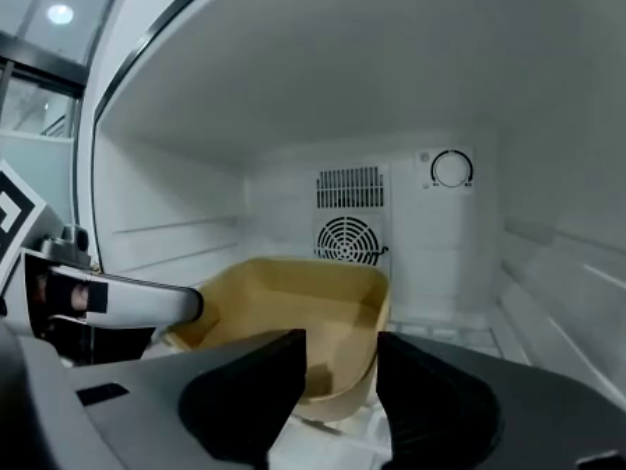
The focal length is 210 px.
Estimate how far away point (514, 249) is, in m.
0.154
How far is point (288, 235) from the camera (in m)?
0.300
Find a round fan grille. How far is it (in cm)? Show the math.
Position in the image: (345, 237)
Edge pixels: (318, 235), (378, 243)
Size in pixels = √((378 − 318)² + (243 − 235)²) = 61 px
Physical size ≈ 7.7 cm
Depth = focal length × physical size / size in pixels = 210 × 7.7 / 61 = 26.5 cm
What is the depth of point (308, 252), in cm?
29.1
